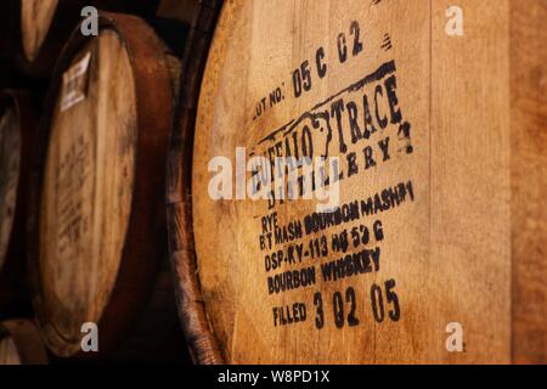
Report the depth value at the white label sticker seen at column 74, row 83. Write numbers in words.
Two hundred twenty centimetres.
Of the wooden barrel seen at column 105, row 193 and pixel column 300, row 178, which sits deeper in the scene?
The wooden barrel seen at column 105, row 193.
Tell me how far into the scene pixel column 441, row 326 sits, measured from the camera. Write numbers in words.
One hundred twenty-nine centimetres.
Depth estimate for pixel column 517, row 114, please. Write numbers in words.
One hundred twenty-four centimetres.
